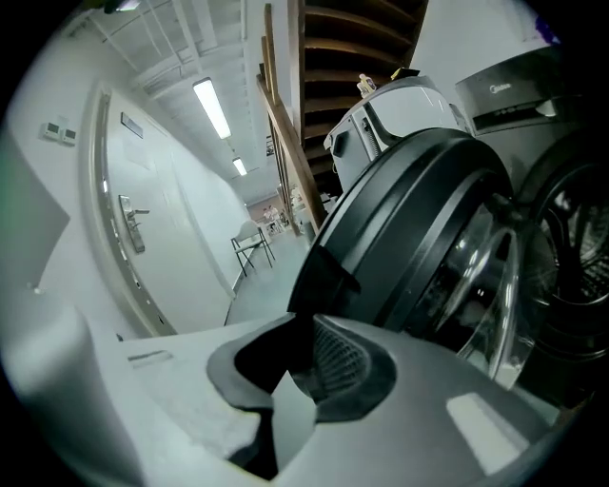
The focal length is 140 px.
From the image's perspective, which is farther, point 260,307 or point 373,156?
point 260,307

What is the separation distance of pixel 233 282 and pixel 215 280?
427 millimetres

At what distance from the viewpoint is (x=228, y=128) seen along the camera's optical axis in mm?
1674

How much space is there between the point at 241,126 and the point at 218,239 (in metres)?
2.133

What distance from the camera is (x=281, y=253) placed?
2.671 meters

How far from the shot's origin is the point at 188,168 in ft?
4.824

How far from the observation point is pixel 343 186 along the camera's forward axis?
823 mm

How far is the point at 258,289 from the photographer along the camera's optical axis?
159.6 cm

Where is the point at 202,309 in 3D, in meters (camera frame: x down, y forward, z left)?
(0.485, 0.893, 0.775)

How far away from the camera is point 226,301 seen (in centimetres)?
133.8

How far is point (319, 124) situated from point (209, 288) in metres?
1.914

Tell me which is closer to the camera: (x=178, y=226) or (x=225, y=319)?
(x=178, y=226)

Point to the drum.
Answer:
[570,276]

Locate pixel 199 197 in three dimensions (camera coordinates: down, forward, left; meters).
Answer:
(-0.628, 1.601, 1.400)

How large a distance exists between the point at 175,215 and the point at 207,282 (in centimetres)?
65.4

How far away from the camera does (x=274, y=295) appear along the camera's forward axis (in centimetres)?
135.1

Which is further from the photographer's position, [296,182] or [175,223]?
[296,182]

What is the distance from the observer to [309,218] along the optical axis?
5.189 ft
